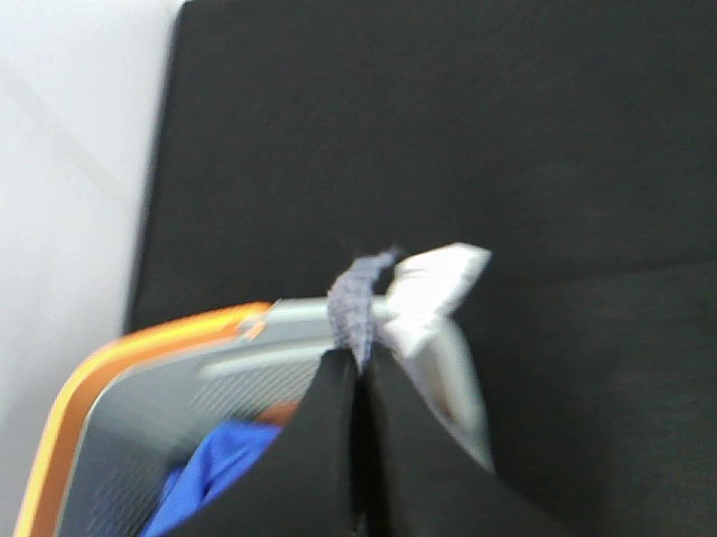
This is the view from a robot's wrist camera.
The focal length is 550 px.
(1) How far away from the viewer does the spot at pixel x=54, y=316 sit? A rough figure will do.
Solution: Approx. 54 centimeters.
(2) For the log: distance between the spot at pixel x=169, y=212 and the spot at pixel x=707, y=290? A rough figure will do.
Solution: Approx. 57 centimeters.
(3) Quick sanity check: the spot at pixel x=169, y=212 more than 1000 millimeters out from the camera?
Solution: No.
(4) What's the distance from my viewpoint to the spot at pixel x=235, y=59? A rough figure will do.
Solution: Approx. 78 centimeters.
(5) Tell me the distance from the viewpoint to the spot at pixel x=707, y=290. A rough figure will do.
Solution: Approx. 50 centimeters.
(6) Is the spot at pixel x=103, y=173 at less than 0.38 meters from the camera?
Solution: No.
